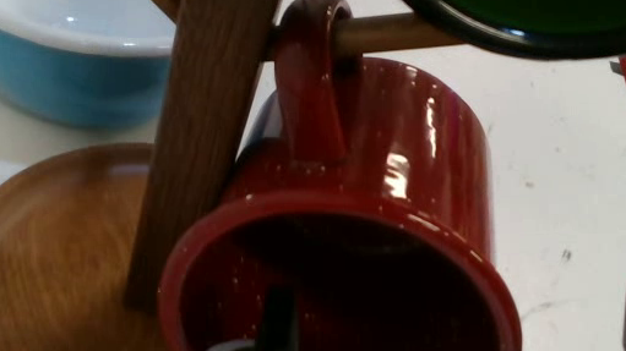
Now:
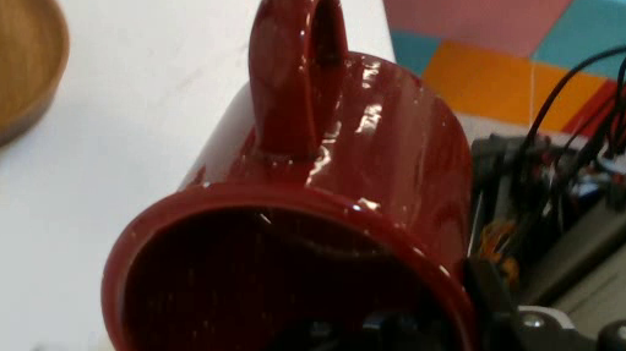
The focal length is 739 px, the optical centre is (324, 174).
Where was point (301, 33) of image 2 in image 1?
moved
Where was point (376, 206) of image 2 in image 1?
moved
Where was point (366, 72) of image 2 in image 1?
moved
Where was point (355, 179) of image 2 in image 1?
moved
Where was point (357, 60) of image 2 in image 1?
moved
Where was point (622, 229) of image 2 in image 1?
out of view
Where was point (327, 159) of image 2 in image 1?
moved
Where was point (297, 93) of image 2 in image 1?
moved
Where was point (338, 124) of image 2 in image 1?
moved
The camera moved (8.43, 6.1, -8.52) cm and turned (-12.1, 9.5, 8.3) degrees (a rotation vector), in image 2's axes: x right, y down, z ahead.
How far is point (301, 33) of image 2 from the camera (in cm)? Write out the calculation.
Match in image 1: it moved, so can't triangulate
Estimated depth ≈ 14.2 cm
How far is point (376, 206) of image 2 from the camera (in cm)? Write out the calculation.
Match in image 1: it moved, so can't triangulate
Estimated depth ≈ 14.7 cm
